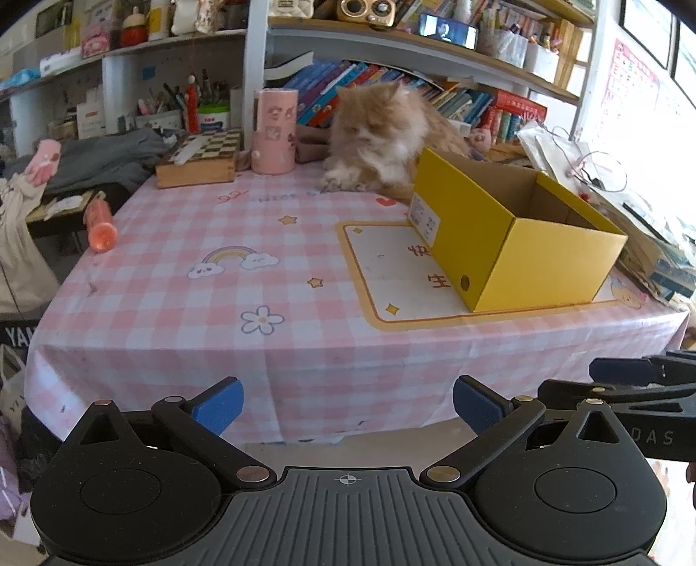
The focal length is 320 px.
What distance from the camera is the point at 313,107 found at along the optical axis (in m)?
0.71

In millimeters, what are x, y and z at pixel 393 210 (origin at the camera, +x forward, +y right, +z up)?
(499, 69, 143)

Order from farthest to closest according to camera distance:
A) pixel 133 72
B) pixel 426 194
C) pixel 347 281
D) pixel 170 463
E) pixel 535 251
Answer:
pixel 133 72, pixel 426 194, pixel 347 281, pixel 535 251, pixel 170 463

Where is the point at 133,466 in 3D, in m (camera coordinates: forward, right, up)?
(0.054, -0.048, -0.037)

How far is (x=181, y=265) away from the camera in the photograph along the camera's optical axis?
13.07 inches

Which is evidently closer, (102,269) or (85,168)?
(102,269)

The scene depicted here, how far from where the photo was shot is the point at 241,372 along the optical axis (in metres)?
0.27

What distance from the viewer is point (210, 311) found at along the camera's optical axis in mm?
286

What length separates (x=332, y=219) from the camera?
0.45 meters

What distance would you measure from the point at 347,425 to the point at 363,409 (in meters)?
0.04

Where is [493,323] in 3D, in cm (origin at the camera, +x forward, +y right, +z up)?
(32.2, 15.2, -2.5)

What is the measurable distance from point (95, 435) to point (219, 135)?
730mm

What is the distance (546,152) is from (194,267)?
802 mm

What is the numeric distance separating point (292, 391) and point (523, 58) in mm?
927

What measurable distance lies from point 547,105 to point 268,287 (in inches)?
47.77

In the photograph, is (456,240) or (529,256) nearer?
(529,256)

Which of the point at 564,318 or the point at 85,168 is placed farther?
the point at 85,168

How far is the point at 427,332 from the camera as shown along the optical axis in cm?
30.1

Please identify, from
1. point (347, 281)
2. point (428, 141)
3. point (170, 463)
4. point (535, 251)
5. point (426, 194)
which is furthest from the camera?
point (428, 141)

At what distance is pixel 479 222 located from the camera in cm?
30.4

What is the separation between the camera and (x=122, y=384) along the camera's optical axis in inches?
10.21

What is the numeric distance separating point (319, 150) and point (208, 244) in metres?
0.38

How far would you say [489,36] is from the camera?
0.57 m
